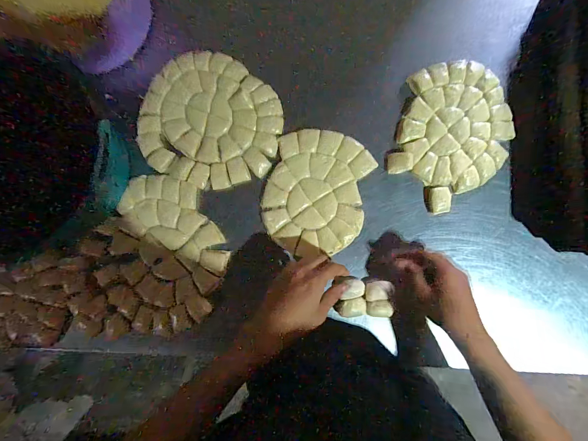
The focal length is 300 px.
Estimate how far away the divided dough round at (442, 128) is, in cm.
49.9
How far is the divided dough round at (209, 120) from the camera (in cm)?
51.4
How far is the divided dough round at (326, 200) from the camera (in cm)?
50.2
